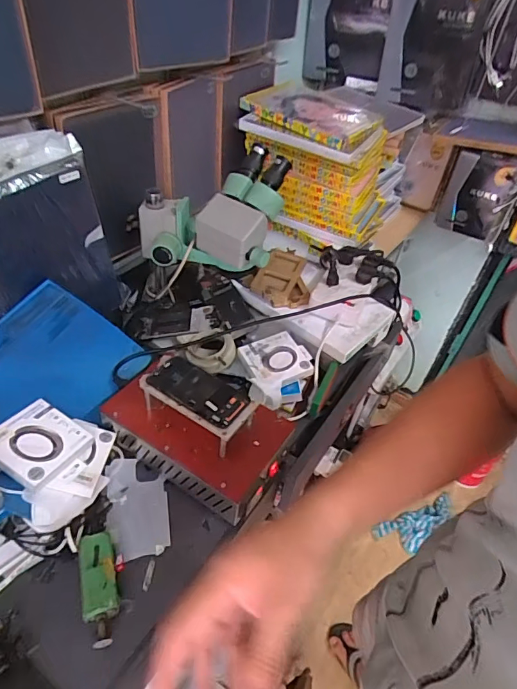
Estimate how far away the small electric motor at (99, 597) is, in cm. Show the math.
Edges: (96, 532), (103, 648)
Actual span ≈ 14.5 cm
Apparent span = √((103 - 96)² + (648 - 532)²) = 116 px
Focal length ≈ 450 px
Depth = focal length · actual span / apparent span = 450 · 14.5 / 116 = 56.2 cm
